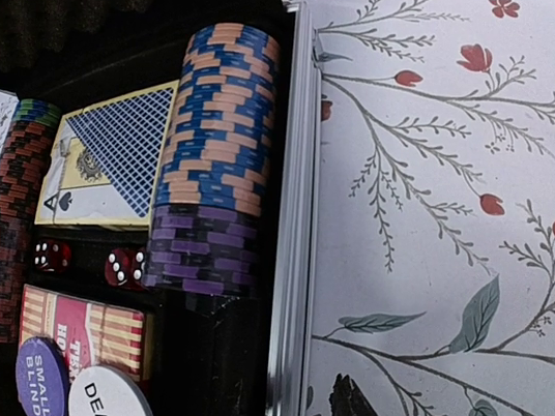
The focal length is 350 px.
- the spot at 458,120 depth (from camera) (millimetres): 121
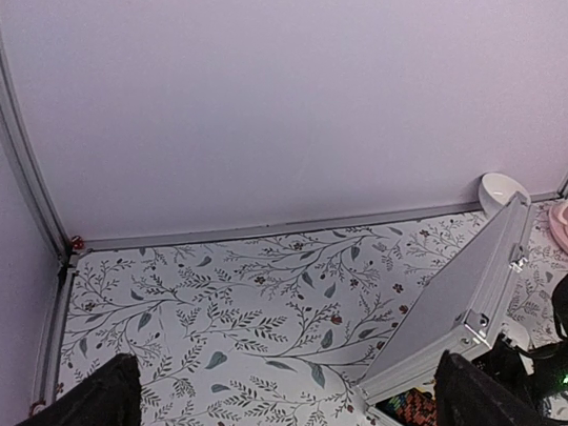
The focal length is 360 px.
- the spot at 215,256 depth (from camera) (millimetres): 560
